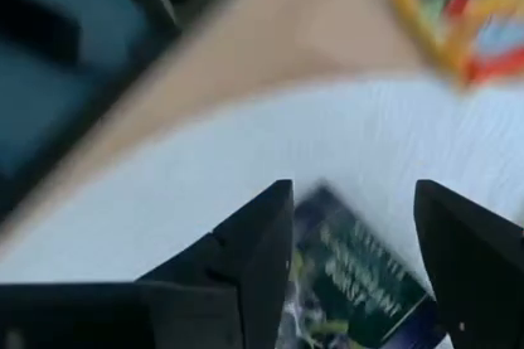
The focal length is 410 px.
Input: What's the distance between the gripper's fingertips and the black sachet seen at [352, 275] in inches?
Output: Approximately 1.8 inches.
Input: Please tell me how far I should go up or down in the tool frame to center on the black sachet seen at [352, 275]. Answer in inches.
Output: 1.7 inches down.
